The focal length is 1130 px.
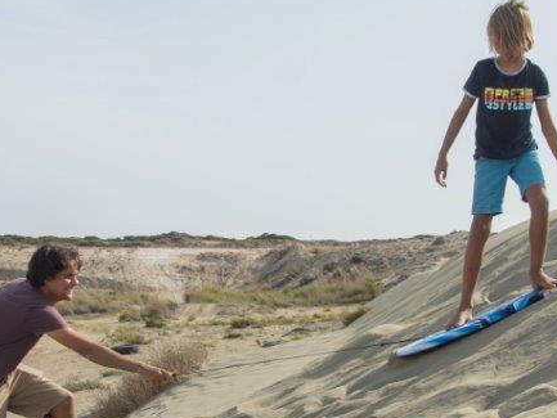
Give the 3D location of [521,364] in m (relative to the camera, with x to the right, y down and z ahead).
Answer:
(1.24, 0.79, 5.77)

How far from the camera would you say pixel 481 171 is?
21.7ft

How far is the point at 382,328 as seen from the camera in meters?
9.00

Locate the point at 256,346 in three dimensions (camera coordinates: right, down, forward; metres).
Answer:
(-0.28, 1.75, 14.40)

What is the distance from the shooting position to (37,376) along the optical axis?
6.09 metres

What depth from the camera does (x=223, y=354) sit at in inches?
543

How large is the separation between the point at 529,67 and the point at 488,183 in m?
0.70

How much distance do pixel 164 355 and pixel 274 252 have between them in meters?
27.3

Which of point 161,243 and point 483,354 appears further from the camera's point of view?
point 161,243

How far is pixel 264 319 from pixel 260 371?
33.4 ft

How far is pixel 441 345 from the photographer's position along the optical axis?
264 inches

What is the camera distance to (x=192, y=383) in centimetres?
952

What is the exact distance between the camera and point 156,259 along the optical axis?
131 feet

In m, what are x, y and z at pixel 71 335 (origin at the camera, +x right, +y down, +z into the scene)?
(-1.03, 0.63, 5.67)

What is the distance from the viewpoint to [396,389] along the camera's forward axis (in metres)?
6.26

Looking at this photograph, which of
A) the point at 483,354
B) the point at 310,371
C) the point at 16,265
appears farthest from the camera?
the point at 16,265

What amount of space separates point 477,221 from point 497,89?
2.70 ft

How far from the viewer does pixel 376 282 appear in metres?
25.7

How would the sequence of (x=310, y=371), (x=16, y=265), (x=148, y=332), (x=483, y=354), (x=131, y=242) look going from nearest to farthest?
(x=483, y=354), (x=310, y=371), (x=148, y=332), (x=16, y=265), (x=131, y=242)

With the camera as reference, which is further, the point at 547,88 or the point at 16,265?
the point at 16,265

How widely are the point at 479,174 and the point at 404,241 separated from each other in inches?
1143

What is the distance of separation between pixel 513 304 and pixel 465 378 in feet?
3.53

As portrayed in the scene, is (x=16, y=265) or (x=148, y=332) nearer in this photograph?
(x=148, y=332)
